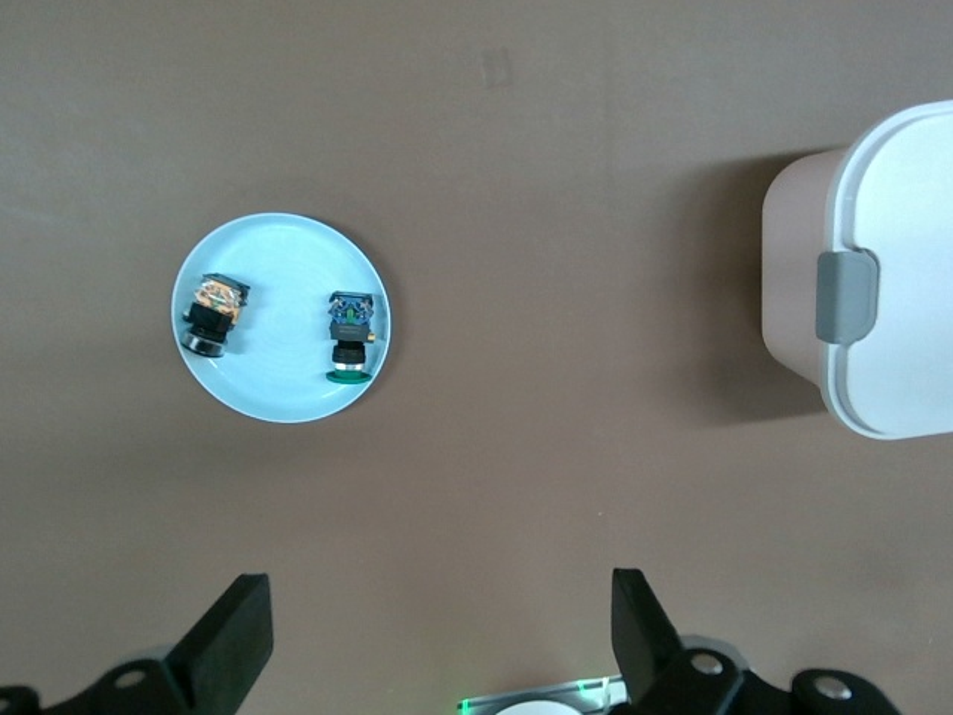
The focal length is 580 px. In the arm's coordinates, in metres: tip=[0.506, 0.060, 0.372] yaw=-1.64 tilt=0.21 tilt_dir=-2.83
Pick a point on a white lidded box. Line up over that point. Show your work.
White lidded box: pixel (892, 283)
Where the gripper would land: (436, 318)
Error right in the image ≈ 0.313 m
Error up in the image ≈ 0.044 m
Image right, in the arm's axes = (cos(yaw), sin(yaw)) = (cos(-1.64), sin(-1.64)) = (-0.069, -0.998)
Image up, in the arm's axes = (-sin(yaw), cos(yaw)) = (0.998, -0.069)
Move = error right × image right + error up × image up = 0.313 × (-0.069, -0.998) + 0.044 × (0.998, -0.069) = (0.022, -0.315) m
New position = tip + move = (0.506, 0.060) + (0.022, -0.315) = (0.528, -0.255) m
Length of the move = √(0.022² + (-0.315)²) = 0.316 m
Already lined up (within 0.02 m)? 0.316 ≥ 0.02, so no
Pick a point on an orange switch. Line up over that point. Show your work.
Orange switch: pixel (212, 310)
Where the gripper would land: (436, 318)
Error right in the image ≈ -0.186 m
Error up in the image ≈ 0.020 m
Image right, in the arm's axes = (cos(yaw), sin(yaw)) = (cos(-1.64), sin(-1.64)) = (-0.069, -0.998)
Image up, in the arm's axes = (-sin(yaw), cos(yaw)) = (0.998, -0.069)
Move = error right × image right + error up × image up = -0.186 × (-0.069, -0.998) + 0.020 × (0.998, -0.069) = (0.033, 0.184) m
New position = tip + move = (0.506, 0.060) + (0.033, 0.184) = (0.539, 0.244) m
Length of the move = √(0.033² + 0.184²) = 0.187 m
Already lined up (within 0.02 m)? 0.187 ≥ 0.02, so no
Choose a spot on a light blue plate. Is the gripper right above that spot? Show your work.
Light blue plate: pixel (282, 392)
Where the gripper would land: (436, 318)
Error right in the image ≈ -0.145 m
Error up in the image ≈ -0.063 m
Image right, in the arm's axes = (cos(yaw), sin(yaw)) = (cos(-1.64), sin(-1.64)) = (-0.069, -0.998)
Image up, in the arm's axes = (-sin(yaw), cos(yaw)) = (0.998, -0.069)
Move = error right × image right + error up × image up = -0.145 × (-0.069, -0.998) + (-0.063) × (0.998, -0.069) = (-0.053, 0.149) m
New position = tip + move = (0.506, 0.060) + (-0.053, 0.149) = (0.453, 0.209) m
Length of the move = √((-0.053)² + 0.149²) = 0.158 m
Lined up (within 0.02 m)? 0.158 ≥ 0.02, so no
